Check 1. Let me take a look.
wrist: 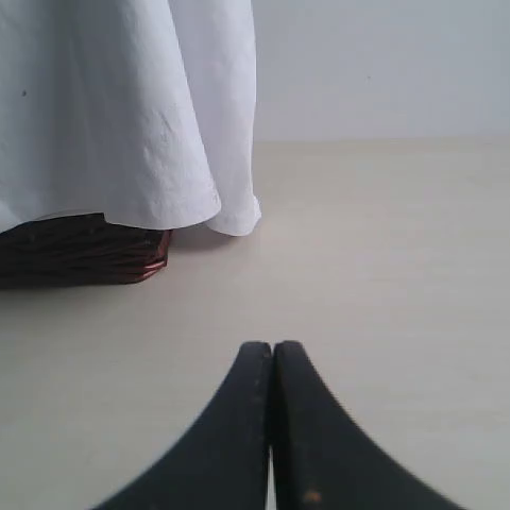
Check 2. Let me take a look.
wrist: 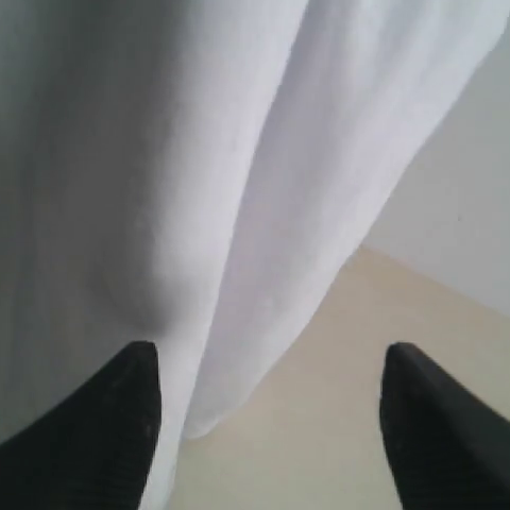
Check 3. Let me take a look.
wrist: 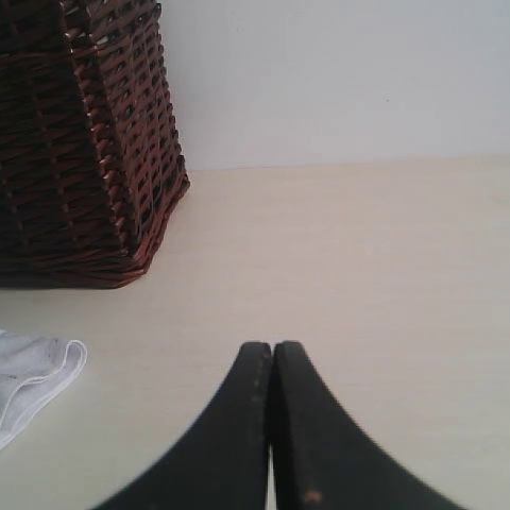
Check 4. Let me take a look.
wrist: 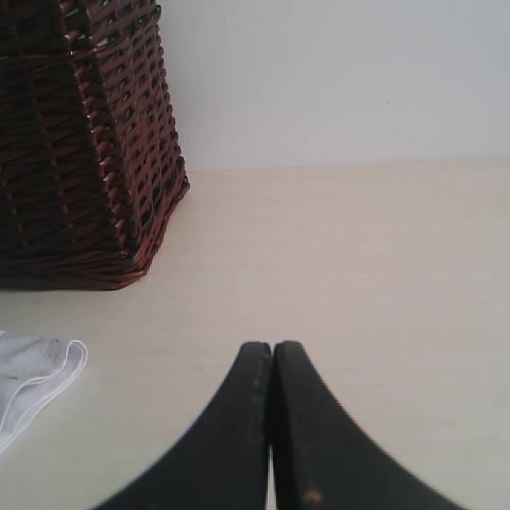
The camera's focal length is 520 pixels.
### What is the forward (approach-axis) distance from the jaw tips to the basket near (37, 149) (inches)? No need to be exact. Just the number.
13

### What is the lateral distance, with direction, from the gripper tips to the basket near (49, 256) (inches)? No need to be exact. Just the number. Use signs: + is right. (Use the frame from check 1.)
-7

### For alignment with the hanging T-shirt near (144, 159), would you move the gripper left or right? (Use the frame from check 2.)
left

